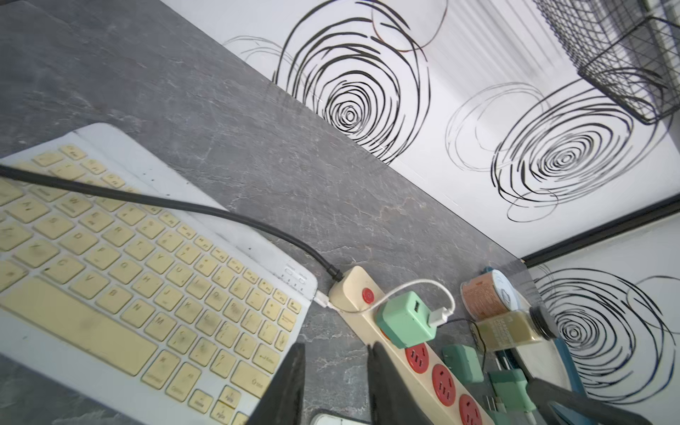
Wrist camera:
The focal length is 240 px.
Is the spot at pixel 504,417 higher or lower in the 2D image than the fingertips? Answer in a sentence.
In the 2D image, the spot at pixel 504,417 appears lower than the fingertips.
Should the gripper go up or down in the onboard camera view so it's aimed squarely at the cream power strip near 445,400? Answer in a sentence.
Per the wrist feed, pointing the jaws at the cream power strip near 445,400 needs a move down.
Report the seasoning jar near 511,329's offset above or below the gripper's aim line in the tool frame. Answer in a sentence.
The up/down move of the end effector in its own frame that lines it up with the seasoning jar near 511,329 is 21.5cm down.
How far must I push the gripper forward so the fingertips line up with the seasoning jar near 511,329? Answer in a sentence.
Measured along the approach axis, the fingertips are short of the seasoning jar near 511,329 by 18.1cm.
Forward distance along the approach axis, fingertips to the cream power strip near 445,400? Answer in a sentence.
The approach-axis offset between the TCP and the cream power strip near 445,400 is 8.0cm.
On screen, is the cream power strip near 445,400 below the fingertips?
Yes.
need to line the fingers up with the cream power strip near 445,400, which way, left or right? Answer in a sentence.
The lateral correction needed for the cream power strip near 445,400 is to the right.
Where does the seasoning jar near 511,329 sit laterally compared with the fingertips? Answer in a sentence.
For the fingers to line up with the seasoning jar near 511,329, the hand should shift 25.9cm right.
